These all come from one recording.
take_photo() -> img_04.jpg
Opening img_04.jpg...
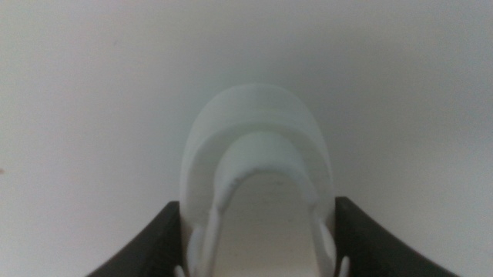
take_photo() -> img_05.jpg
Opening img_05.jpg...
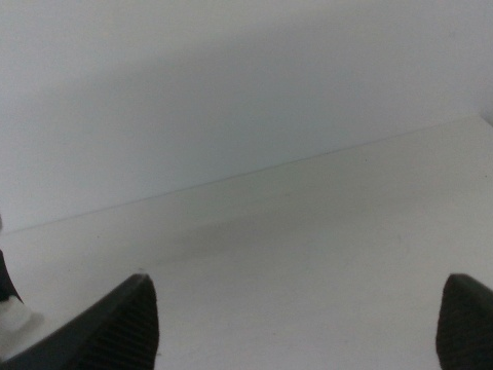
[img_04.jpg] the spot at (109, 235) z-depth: 6.5 inches
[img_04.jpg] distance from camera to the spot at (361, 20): 6.1 inches
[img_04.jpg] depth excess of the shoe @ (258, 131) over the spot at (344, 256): 1.5 inches
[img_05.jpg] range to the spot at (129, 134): 25.6 inches
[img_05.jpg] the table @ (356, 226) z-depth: 18.3 inches
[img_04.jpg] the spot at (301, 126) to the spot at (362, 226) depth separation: 2.4 inches
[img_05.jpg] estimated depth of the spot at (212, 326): 15.7 inches
